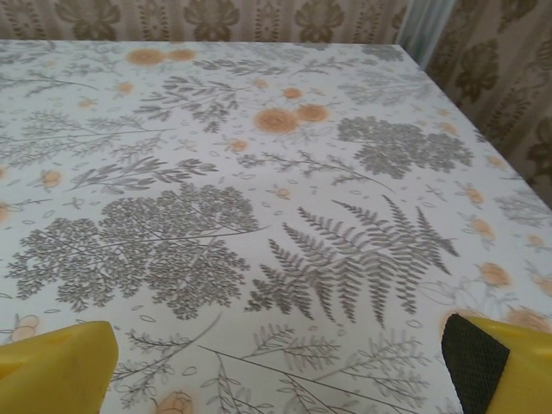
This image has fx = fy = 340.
What's the straight distance from the point at (22, 299) over to the point at (71, 339)?
Options: 10 centimetres | 15 centimetres | 7 centimetres | 5 centimetres
15 centimetres
What's the straight distance from the point at (404, 57) over to the point at (442, 277)?
Options: 50 centimetres | 15 centimetres | 34 centimetres | 23 centimetres
34 centimetres
What's the straight distance from the point at (93, 101) over to the point at (379, 338)?
Options: 62 centimetres | 16 centimetres | 8 centimetres | 32 centimetres
32 centimetres
Which is closer to the camera if you compare the point at (442, 277) and the point at (149, 302)?
Options: the point at (442, 277) | the point at (149, 302)
the point at (149, 302)
Report the depth value at the point at (404, 57).
Options: 21 centimetres | 45 centimetres
45 centimetres
Would you say the point at (379, 338) or the point at (71, 339) is farther from the camera?
Options: the point at (379, 338) | the point at (71, 339)
the point at (379, 338)
